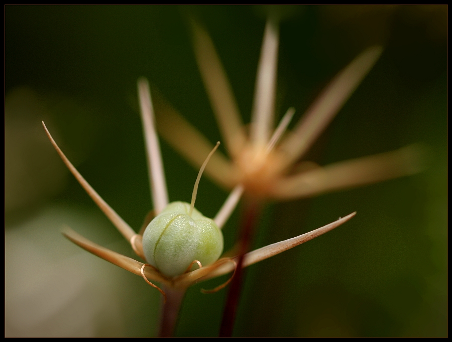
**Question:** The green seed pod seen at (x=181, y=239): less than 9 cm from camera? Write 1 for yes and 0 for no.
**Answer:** 1

